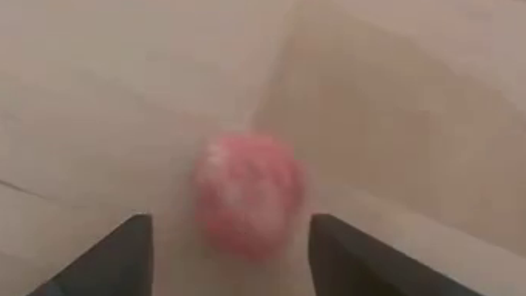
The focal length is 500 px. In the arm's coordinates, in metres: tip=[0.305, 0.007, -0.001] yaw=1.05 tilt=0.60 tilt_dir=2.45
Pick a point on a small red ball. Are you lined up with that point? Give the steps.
Small red ball: pixel (249, 191)
Spot straight below the gripper: (227, 232)
Gap right in the image ≈ 0.005 m
Gap up in the image ≈ 0.010 m
Image right, in the arm's axes = (cos(yaw), sin(yaw)) = (cos(1.05), sin(1.05)) = (0.498, 0.867)
Image up, in the arm's axes = (-sin(yaw), cos(yaw)) = (-0.867, 0.498)
Move = gap right * image right + gap up * image up = 0.005 * (0.498, 0.867) + 0.010 * (-0.867, 0.498) = (-0.006, 0.009) m
New position = tip + move = (0.305, 0.007) + (-0.006, 0.009) = (0.299, 0.016) m
Length of the move = sqrt((-0.006)^2 + 0.009^2) = 0.011 m
Lined up (within 0.02 m)? 0.011 < 0.02, so yes
